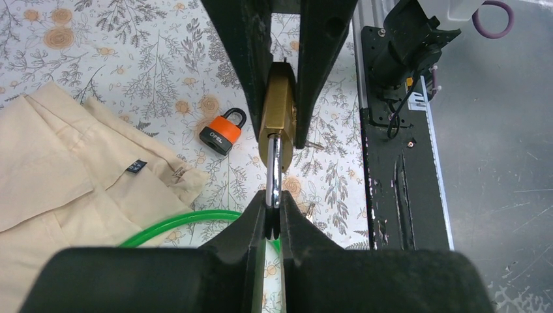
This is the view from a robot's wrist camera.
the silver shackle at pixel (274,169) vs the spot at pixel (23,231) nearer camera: the silver shackle at pixel (274,169)
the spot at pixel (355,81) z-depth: 48.3 centimetres
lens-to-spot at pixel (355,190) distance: 41.9 centimetres
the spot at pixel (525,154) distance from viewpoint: 49.8 centimetres
